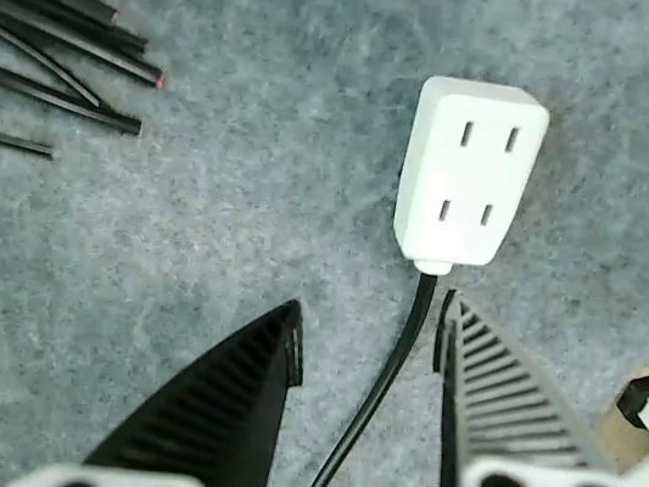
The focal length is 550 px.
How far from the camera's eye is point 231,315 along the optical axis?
185 mm

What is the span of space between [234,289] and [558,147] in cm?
10.8

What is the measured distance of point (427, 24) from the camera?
0.143 meters

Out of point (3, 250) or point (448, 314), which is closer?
point (448, 314)

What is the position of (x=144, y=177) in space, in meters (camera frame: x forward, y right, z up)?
(0.162, -0.053, 0.019)

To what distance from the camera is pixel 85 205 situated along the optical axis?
0.544 feet

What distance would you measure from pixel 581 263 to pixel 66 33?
164 millimetres

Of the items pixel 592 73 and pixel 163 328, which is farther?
pixel 163 328

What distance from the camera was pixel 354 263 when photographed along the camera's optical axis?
0.579 ft

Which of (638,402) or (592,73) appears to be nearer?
(592,73)

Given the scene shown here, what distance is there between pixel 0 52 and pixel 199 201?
0.064 metres

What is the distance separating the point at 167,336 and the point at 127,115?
0.076 m

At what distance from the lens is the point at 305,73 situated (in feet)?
0.487

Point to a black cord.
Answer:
(373, 402)

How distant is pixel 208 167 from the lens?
161 millimetres

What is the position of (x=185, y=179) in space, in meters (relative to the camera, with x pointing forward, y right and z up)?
(0.162, -0.041, 0.019)

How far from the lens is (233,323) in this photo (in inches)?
7.35

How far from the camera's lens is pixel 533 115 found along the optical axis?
0.135 metres
